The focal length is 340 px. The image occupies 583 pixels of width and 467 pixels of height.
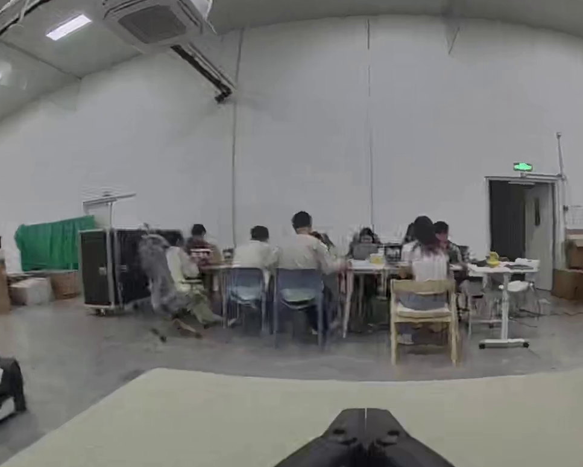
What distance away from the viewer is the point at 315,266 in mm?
3112

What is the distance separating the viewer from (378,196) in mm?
5805

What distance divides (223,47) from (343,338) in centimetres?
630.7

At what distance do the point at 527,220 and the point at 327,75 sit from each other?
16.304ft

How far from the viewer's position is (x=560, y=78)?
493.5 centimetres

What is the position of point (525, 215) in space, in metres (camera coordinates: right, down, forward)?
(4.681, -0.457, 5.830)

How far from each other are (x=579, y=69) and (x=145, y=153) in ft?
30.41

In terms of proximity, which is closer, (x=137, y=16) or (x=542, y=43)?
(x=137, y=16)

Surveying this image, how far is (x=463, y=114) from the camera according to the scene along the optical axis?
545.4 cm

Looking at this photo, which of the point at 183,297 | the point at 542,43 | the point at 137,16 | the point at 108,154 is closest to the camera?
the point at 137,16

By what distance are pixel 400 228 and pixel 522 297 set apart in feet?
7.74

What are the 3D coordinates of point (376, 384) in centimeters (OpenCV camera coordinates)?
(30.6, 57.2, 118.1)

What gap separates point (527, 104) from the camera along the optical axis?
16.855ft

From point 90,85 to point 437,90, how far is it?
8202 millimetres

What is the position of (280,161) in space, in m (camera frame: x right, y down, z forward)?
(-0.224, -1.318, 6.257)

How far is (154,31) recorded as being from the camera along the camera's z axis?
125.61 inches

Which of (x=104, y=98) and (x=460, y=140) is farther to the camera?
(x=104, y=98)

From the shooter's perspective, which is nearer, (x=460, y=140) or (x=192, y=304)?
(x=192, y=304)

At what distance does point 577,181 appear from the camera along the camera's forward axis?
4.87 meters

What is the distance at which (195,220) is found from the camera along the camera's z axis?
667.3 cm

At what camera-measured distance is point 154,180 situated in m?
6.95

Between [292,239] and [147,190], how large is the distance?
4962 millimetres

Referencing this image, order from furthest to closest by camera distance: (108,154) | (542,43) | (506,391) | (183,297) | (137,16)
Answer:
(108,154), (542,43), (183,297), (137,16), (506,391)
